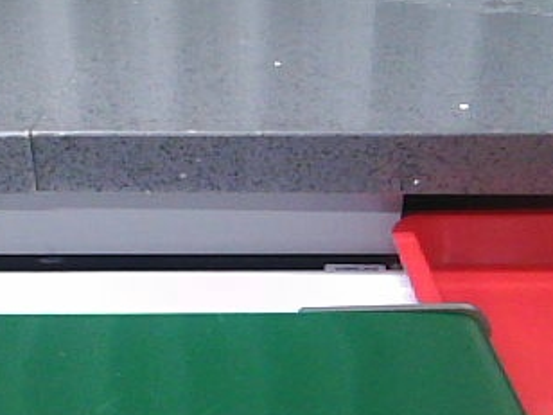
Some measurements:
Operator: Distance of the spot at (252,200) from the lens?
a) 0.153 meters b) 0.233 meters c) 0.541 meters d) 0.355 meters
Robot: c
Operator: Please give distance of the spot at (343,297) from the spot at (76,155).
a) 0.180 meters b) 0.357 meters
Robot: a
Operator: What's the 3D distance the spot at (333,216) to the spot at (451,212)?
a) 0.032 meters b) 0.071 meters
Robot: b
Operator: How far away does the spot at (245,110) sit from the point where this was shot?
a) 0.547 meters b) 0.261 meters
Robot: a
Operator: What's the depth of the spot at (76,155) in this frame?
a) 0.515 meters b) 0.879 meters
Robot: a
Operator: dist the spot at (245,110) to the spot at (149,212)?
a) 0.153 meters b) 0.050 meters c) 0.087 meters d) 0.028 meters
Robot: c
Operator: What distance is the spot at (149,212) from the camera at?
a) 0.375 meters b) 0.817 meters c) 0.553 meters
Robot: c
